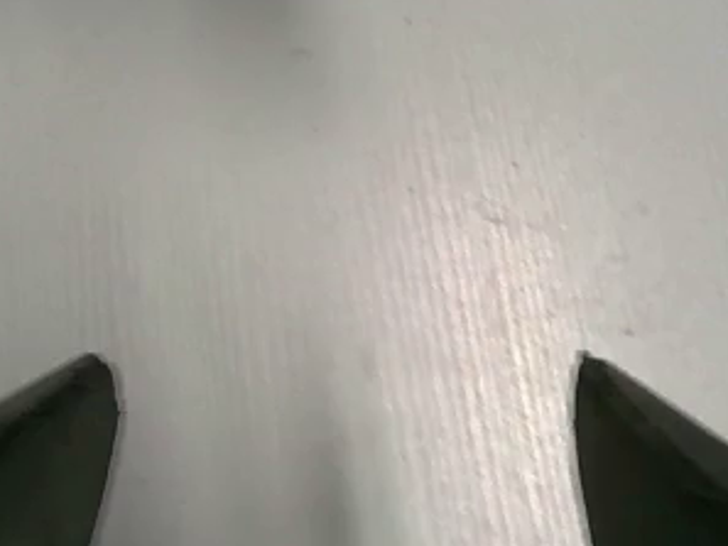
- how far away is the point at <72, 23> from the camera in this shot
a: 104.7 centimetres
b: 57.3 centimetres
c: 17.2 centimetres
d: 31.4 centimetres
- d
- Estimate depth: the point at <329, 184>.
a: 15.0 centimetres
b: 30.8 centimetres
- b
- How far from the camera would you say the point at <518, 216> is?
a: 14.8 centimetres
b: 30.9 centimetres
c: 7.0 centimetres
d: 64.7 centimetres
- b
- Looking at this photo, what's the depth of the point at <118, 500>?
a: 29.1 centimetres
b: 57.0 centimetres
- a
- Taking 17 centimetres as the threshold, is the point at <64, 126> beyond it from the camera?
a: No
b: Yes
- b
- Distance, the point at <72, 23> to the point at <329, 184>?
a: 4.7 centimetres
b: 10.0 centimetres
- b
- Looking at this photo, what's the depth of the point at <234, 246>?
a: 105.9 centimetres
b: 56.8 centimetres
c: 30.4 centimetres
d: 16.3 centimetres
- c
- Depth of the point at <359, 241> from the viewer?
a: 30.6 centimetres
b: 15.3 centimetres
- a
